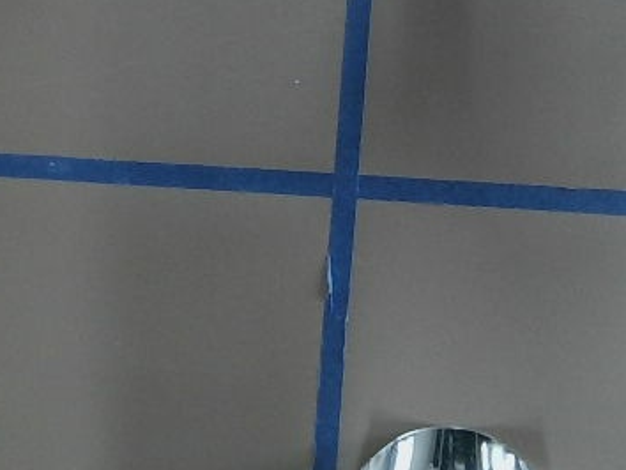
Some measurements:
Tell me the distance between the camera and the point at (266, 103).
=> 13.4 inches
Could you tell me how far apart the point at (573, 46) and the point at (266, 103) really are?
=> 5.0 inches
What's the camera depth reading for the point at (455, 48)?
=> 13.0 inches
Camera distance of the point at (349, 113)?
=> 13.2 inches
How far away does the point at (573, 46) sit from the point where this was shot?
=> 12.7 inches
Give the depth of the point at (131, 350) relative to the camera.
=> 13.6 inches
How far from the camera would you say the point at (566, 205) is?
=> 12.6 inches
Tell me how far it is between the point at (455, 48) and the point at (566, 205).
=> 3.1 inches
